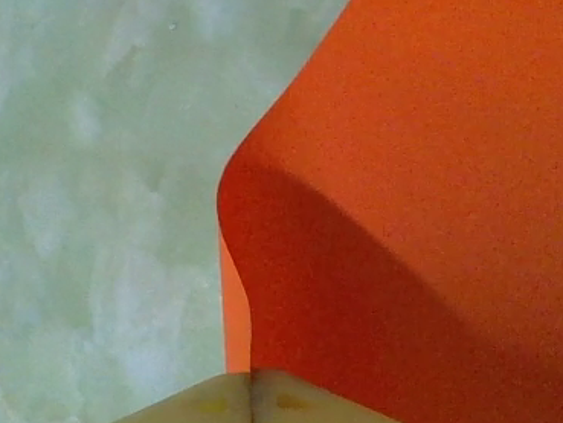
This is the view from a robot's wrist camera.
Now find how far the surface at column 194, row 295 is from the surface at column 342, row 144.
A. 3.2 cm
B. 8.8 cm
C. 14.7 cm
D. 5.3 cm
D.
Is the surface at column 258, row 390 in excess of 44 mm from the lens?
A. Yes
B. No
A.
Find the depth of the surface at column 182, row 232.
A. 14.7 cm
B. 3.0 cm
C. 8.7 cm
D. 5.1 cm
A.
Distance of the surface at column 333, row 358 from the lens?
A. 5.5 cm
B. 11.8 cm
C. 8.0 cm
B.
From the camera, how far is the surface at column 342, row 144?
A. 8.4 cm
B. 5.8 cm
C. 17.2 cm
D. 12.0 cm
D.
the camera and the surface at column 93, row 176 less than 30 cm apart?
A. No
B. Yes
B.
